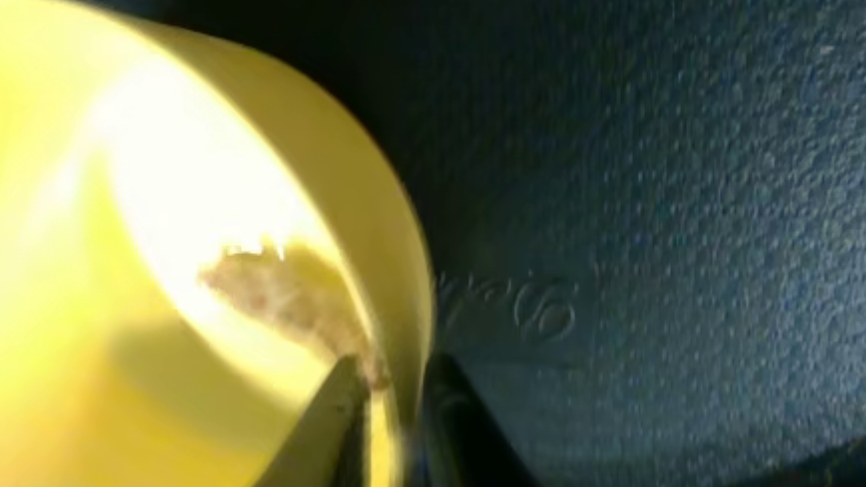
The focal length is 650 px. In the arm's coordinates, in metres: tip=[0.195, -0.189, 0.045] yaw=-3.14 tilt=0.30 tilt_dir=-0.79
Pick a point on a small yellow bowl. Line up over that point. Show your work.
Small yellow bowl: pixel (74, 144)
Going straight down, the gripper lands at: (449, 252)
Offset right in the image: about -0.077 m
Offset up in the image: about 0.025 m
Image right, in the arm's axes = (cos(yaw), sin(yaw)) = (cos(-3.14), sin(-3.14)) = (-1.000, -0.002)
Image up, in the arm's axes = (-sin(yaw), cos(yaw)) = (0.002, -1.000)
Move = offset right * image right + offset up * image up = -0.077 * (-1.000, -0.002) + 0.025 * (0.002, -1.000) = (0.077, -0.025) m
Target = tip + move = (0.195, -0.189) + (0.077, -0.025) = (0.272, -0.214) m
Distance to move = sqrt(0.077^2 + (-0.025)^2) = 0.081 m
Lined up already (within 0.02 m)? 0.081 >= 0.02, so no
